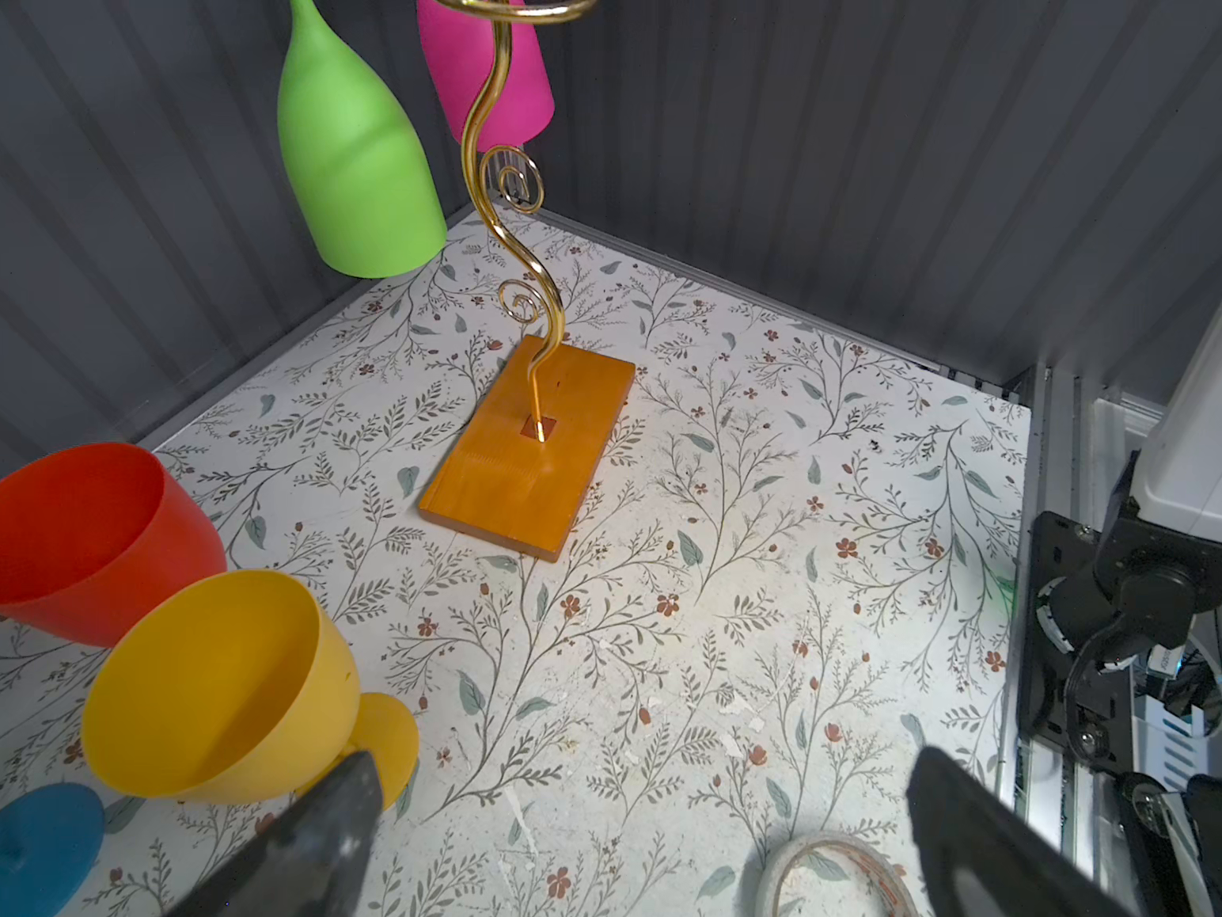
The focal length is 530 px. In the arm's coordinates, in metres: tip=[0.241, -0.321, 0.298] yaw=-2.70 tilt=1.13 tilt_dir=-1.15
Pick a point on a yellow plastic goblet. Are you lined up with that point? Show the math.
Yellow plastic goblet: at (227, 707)
Spot straight below the gripper: (622, 884)
Gap right in the picture ≈ -0.197 m
Gap up in the picture ≈ 0.063 m
Picture right, in the arm's axes = (cos(yaw), sin(yaw)) = (cos(-2.70), sin(-2.70)) = (-0.904, -0.427)
Picture up, in the arm's axes = (-sin(yaw), cos(yaw)) = (0.427, -0.904)
Move = gap right * picture right + gap up * picture up = -0.197 * (-0.904, -0.427) + 0.063 * (0.427, -0.904) = (0.205, 0.027) m
New position = tip + move = (0.241, -0.321) + (0.205, 0.027) = (0.446, -0.294) m
Distance to move = sqrt(0.205^2 + 0.027^2) = 0.207 m
Lined up (within 0.02 m)? 0.207 >= 0.02, so no
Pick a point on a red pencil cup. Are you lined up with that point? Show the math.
Red pencil cup: at (85, 539)
Spot straight below the gripper: (622, 884)
Gap right in the picture ≈ -0.291 m
Gap up in the picture ≈ 0.138 m
Picture right, in the arm's axes = (cos(yaw), sin(yaw)) = (cos(-2.70), sin(-2.70)) = (-0.904, -0.427)
Picture up, in the arm's axes = (-sin(yaw), cos(yaw)) = (0.427, -0.904)
Move = gap right * picture right + gap up * picture up = -0.291 * (-0.904, -0.427) + 0.138 * (0.427, -0.904) = (0.322, 0.000) m
New position = tip + move = (0.241, -0.321) + (0.322, 0.000) = (0.563, -0.321) m
Distance to move = sqrt(0.322^2 + 0.000^2) = 0.322 m
Lined up (within 0.02 m)? 0.322 >= 0.02, so no
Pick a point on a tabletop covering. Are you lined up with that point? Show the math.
Tabletop covering: at (681, 698)
Spot straight below the gripper: (622, 884)
Gap right in the picture ≈ 0.041 m
Gap up in the picture ≈ 0.100 m
Picture right, in the arm's axes = (cos(yaw), sin(yaw)) = (cos(-2.70), sin(-2.70)) = (-0.904, -0.427)
Picture up, in the arm's axes = (-sin(yaw), cos(yaw)) = (0.427, -0.904)
Move = gap right * picture right + gap up * picture up = 0.041 * (-0.904, -0.427) + 0.100 * (0.427, -0.904) = (0.006, -0.108) m
New position = tip + move = (0.241, -0.321) + (0.006, -0.108) = (0.247, -0.429) m
Distance to move = sqrt(0.006^2 + (-0.108)^2) = 0.108 m
Lined up (within 0.02 m)? 0.108 >= 0.02, so no
